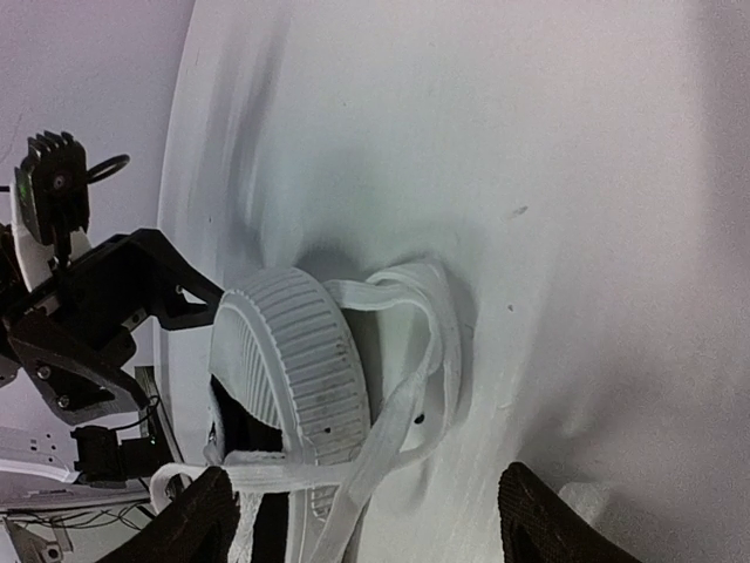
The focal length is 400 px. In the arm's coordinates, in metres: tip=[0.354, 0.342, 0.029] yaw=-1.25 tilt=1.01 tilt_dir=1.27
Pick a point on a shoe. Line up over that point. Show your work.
Shoe: at (287, 358)
Going straight down, the gripper lands at: (375, 484)
Error right in the image: about -0.038 m
Error up in the image: about 0.029 m
Image right, in the arm's axes = (cos(yaw), sin(yaw)) = (cos(-1.25), sin(-1.25)) = (0.315, -0.949)
Image up, in the arm's axes = (-sin(yaw), cos(yaw)) = (0.949, 0.315)
Move = error right * image right + error up * image up = -0.038 * (0.315, -0.949) + 0.029 * (0.949, 0.315) = (0.016, 0.045) m
New position = tip + move = (0.354, 0.342) + (0.016, 0.045) = (0.370, 0.387) m
Length of the move = sqrt(0.016^2 + 0.045^2) = 0.048 m
Lined up before the move (within 0.02 m)? 0.048 >= 0.02, so no
